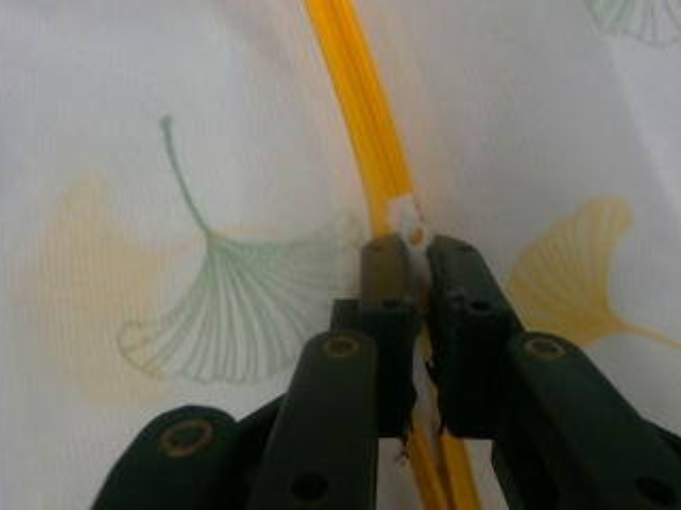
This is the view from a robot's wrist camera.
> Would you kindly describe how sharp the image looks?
Slightly soft and grainy
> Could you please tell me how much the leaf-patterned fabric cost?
I'm sorry, but I can't tell its price from the photo.
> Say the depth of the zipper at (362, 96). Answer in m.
Approx. 0.112 m
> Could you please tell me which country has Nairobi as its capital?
Kenya
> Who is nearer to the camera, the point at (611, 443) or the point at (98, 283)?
The point at (611, 443)
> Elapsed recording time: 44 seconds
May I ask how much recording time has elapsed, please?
44 seconds
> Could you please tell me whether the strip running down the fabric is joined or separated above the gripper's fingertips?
It appears to be joined together above the fingertips.
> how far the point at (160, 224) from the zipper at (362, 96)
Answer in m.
Approx. 0.063 m
